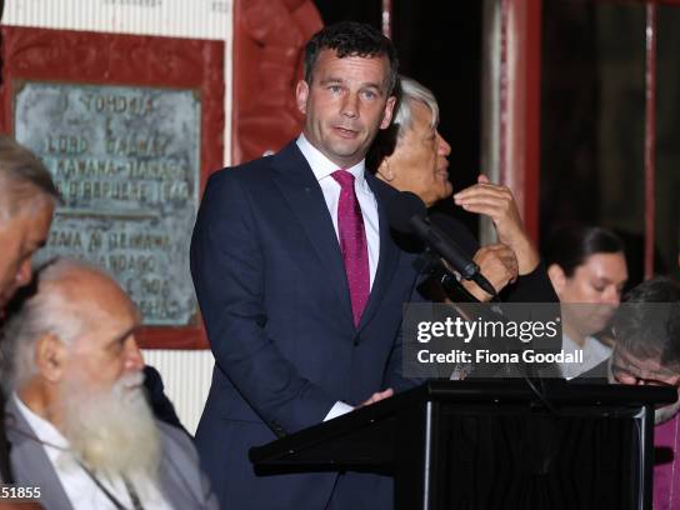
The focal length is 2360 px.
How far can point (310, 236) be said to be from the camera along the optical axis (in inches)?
239

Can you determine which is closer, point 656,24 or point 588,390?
point 588,390

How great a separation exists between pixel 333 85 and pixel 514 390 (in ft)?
4.52

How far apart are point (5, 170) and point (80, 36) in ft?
14.1

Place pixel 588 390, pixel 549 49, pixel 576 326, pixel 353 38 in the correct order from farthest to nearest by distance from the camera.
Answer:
pixel 549 49
pixel 576 326
pixel 353 38
pixel 588 390

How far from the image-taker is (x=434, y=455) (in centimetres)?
512

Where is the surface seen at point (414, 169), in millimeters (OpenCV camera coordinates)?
(224, -258, 7099)

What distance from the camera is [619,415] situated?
18.0 feet

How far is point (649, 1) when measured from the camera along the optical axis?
11.0m

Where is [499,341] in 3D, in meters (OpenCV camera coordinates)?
(0.42, 0.23, 6.15)

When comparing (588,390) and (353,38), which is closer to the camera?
(588,390)

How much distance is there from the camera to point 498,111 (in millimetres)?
10386

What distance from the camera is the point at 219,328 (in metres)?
5.82

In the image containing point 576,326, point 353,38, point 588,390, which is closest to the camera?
point 588,390

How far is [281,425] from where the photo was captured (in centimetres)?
575

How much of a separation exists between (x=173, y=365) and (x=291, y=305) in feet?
10.5

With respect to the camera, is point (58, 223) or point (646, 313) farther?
point (58, 223)

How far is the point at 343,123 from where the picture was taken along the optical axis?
6233 mm

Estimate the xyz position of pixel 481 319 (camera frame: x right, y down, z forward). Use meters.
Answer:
(0.38, 0.17, 6.25)

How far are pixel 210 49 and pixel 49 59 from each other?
26.9 inches

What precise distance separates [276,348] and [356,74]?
87cm

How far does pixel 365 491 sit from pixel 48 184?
1521mm

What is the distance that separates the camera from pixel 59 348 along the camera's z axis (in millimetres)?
4922
